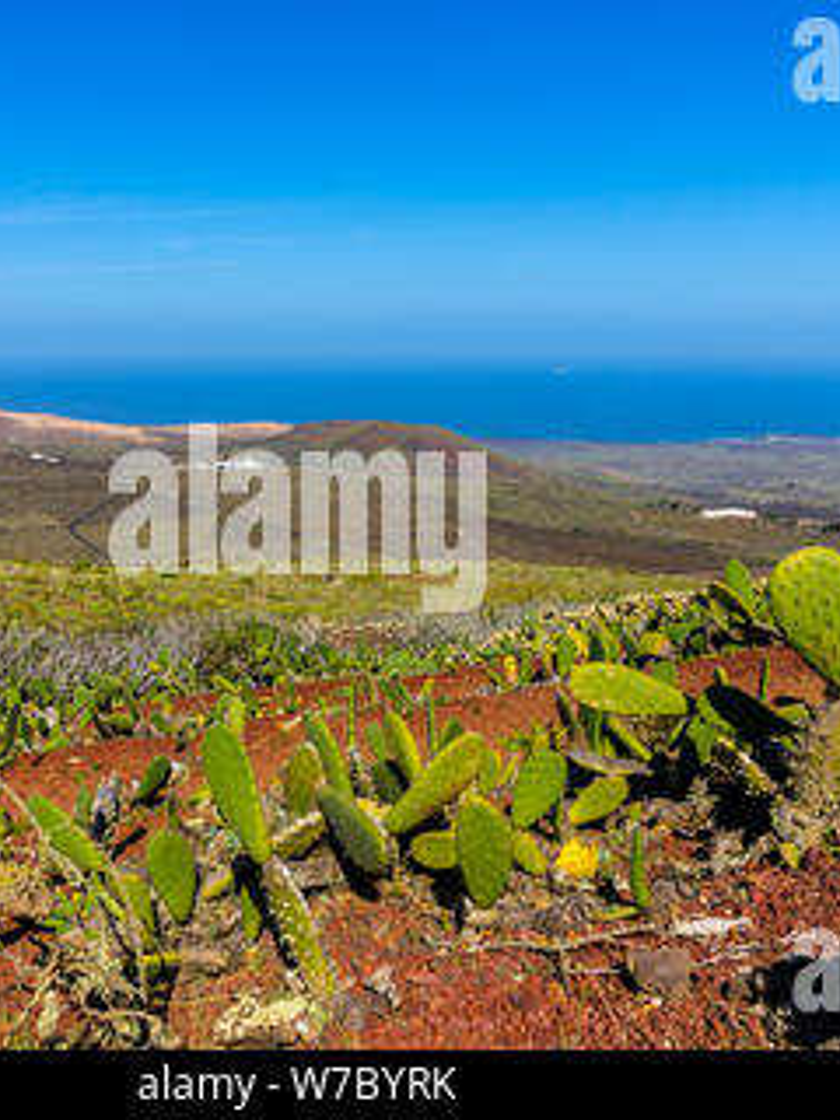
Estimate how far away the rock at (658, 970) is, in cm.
233.8
